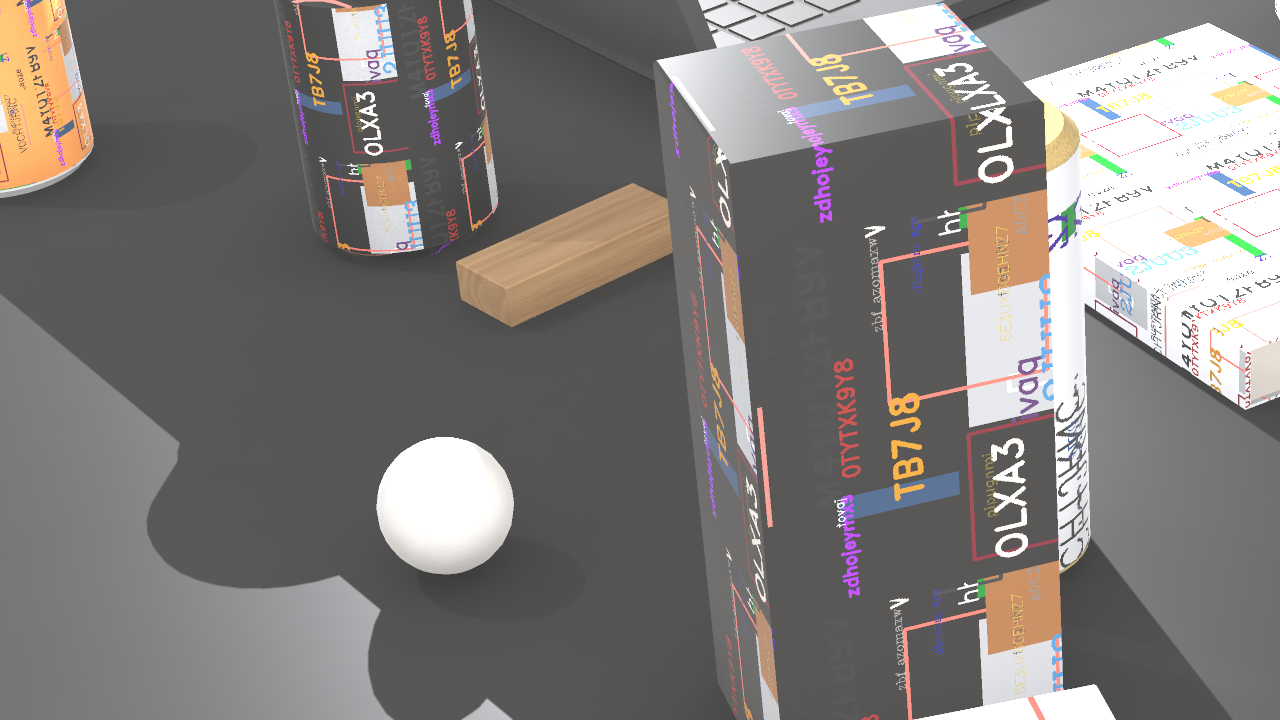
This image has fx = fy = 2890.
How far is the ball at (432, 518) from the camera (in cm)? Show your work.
Physical size: about 3.9 cm
Opposite edges: (397, 554), (493, 457)
Size in pixels = sqrt((493 - 397)^2 + (554 - 457)^2) = 136 px
Depth = focal length * physical size / size in pixels = 2890 * 3.9 / 136 = 82.9 cm
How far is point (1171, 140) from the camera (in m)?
1.00
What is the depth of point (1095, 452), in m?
0.87
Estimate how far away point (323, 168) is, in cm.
100.9
